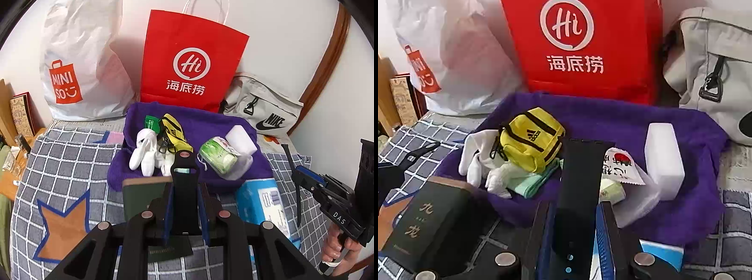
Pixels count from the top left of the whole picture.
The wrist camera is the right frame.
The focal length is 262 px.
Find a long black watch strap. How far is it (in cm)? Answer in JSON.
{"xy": [574, 236], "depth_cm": 11.9}
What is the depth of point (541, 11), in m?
0.349
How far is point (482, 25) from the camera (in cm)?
43.9
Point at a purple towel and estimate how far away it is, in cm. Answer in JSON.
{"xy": [689, 126], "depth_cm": 33.3}
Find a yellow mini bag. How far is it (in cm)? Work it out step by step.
Location: (533, 136)
Opposite edges: (511, 119), (554, 162)
Size in pixels = √((554 - 511)² + (162 - 119)²) = 61 px
Actual size ≈ 8.4 cm
Distance from the camera = focal length × actual size / size in pixels = 262 × 8.4 / 61 = 36.1 cm
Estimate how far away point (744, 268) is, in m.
0.194
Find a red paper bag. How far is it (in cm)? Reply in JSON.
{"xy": [587, 23], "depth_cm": 33.4}
